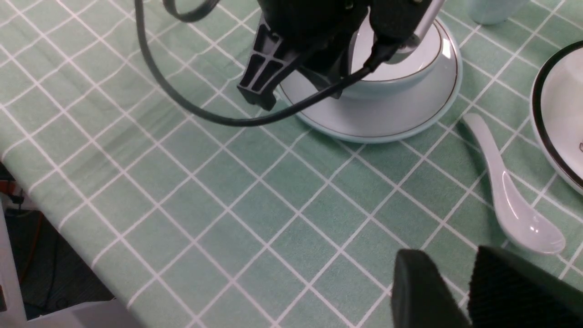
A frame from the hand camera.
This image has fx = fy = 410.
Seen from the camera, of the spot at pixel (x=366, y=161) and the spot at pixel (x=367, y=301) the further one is the spot at pixel (x=366, y=161).
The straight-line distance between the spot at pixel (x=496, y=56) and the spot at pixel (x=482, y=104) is 6 cm.
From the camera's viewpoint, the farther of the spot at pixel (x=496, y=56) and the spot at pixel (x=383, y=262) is the spot at pixel (x=496, y=56).
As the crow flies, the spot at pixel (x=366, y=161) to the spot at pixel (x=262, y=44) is 15 cm.
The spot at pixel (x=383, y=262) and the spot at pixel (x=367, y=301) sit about 4 cm from each other.
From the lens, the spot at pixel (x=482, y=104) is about 41 cm away.
